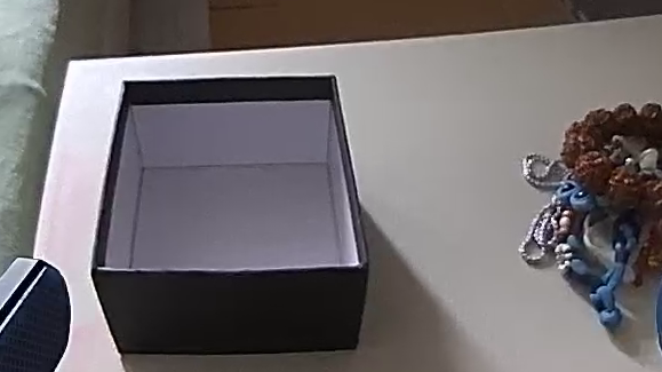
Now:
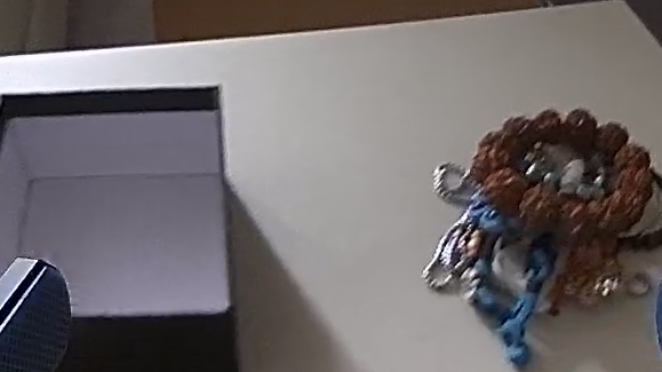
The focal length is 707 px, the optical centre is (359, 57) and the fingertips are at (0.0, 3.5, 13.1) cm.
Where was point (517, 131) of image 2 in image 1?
[599, 121]
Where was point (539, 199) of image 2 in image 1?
[625, 177]
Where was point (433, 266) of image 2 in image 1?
[528, 243]
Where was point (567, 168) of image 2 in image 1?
[644, 155]
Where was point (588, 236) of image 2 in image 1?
out of view
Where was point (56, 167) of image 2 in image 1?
[170, 156]
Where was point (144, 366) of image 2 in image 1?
[273, 331]
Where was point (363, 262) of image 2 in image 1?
[463, 242]
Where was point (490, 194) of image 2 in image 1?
[580, 175]
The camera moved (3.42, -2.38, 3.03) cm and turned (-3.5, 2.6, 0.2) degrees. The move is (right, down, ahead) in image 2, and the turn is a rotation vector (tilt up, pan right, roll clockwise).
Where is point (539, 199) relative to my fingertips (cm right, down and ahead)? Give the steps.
Same point in image 1: (625, 177)
Lens distortion: large, but it has little effect on this depth
Corrected for the turn = (625, 177) rotated by (3.5, -2.6, -0.2) degrees = (587, 131)
Disparity in y = 131 − 199 = -68 px
Pixels from centre = 131 − 57 = 74 px
Depth = (focal length × move down − pixels from centre × move ahead) / disparity = (707 × (-2.38) − 74 × 3.03) / (-68) = (-1682.66 − 224.22) / (-68) = -1906.88 / (-68) = 28.0 cm
Right of the camera ≈ 7.4 cm
Down from the camera ≈ 5.8 cm
From the fingertips = (right, down, depth) − fingertips = (7.4, 5.8, 28.0) − (0.0, 3.5, 13.1) = (7.4, 2.3, 14.9) cm
If I closed now, would that point be between the fingertips? no
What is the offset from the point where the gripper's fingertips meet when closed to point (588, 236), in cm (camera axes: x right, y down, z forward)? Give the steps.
Same point in image 1: out of view, so can't triangulate
Estimated depth ≈ 28.7 cm
Right of the camera ≈ 9.9 cm
Down from the camera ≈ 7.7 cm
From the fingertips = (right, down, depth) − fingertips = (9.9, 7.7, 28.7) − (0.0, 3.5, 13.1) = (9.9, 4.2, 15.6) cm
If I closed now, would that point be between the fingertips? no
